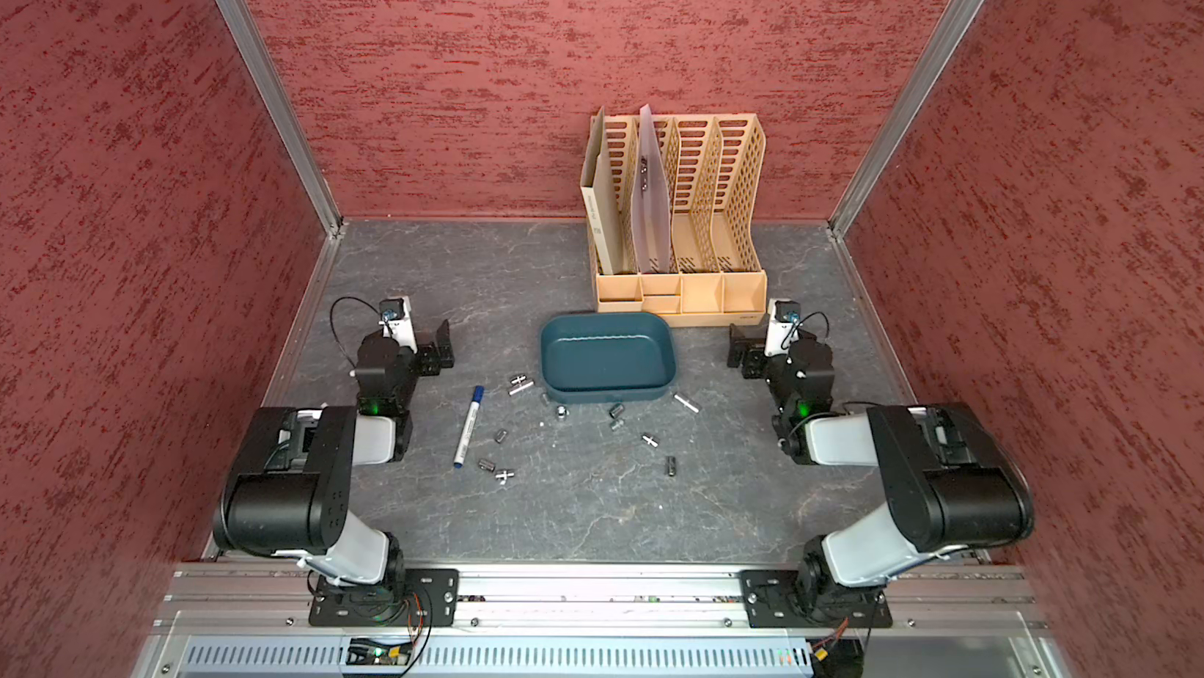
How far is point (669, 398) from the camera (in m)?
0.950
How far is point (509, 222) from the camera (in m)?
1.242
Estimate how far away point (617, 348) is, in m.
1.040
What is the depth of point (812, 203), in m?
1.231
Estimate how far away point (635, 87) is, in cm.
100.5
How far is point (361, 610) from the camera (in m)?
0.690
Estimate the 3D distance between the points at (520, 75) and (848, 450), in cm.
78.9
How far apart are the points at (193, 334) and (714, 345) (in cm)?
88.4
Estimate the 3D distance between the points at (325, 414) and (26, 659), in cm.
43.7
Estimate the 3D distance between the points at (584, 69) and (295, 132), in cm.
58.7
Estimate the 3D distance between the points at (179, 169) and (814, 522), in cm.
109.6
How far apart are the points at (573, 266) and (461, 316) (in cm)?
26.2
